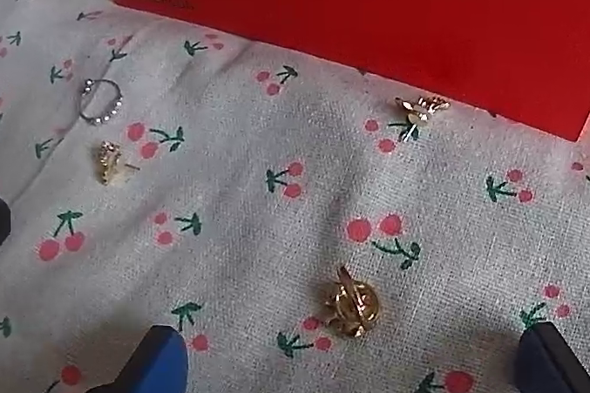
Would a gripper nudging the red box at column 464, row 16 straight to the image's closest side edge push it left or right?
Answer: Right.
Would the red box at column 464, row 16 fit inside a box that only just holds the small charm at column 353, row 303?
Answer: No.
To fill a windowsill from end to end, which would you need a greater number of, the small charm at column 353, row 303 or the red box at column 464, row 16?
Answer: The small charm.
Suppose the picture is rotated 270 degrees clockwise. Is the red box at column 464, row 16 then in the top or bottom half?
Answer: Top.
